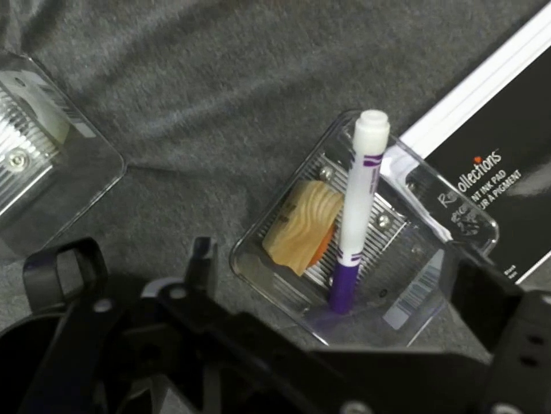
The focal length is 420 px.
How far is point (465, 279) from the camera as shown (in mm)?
147

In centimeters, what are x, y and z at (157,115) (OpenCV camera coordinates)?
(-7.8, -6.0, 27.6)

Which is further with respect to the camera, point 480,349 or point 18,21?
point 480,349

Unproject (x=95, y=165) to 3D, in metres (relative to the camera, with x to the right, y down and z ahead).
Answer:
(-0.108, -0.025, 0.249)

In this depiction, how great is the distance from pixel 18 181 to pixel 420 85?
0.247 meters

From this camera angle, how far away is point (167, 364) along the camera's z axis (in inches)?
4.50

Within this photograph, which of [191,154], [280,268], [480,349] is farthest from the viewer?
[480,349]

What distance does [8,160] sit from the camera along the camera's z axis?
19.6 cm

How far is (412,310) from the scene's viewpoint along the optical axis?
0.770ft

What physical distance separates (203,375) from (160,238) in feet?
0.642

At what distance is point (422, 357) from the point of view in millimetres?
97

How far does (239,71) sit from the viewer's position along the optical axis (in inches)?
10.91

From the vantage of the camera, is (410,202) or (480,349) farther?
(480,349)

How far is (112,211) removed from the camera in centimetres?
27.9

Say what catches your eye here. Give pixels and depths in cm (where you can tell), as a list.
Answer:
- cloth [163, 87]: 27.5 cm
- flat ink pad box [542, 149]: 28.5 cm
- marker [357, 200]: 21.8 cm
- clear case [386, 261]

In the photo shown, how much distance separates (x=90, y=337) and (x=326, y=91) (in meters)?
0.230

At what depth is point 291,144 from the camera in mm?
283

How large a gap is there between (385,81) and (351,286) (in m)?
0.137
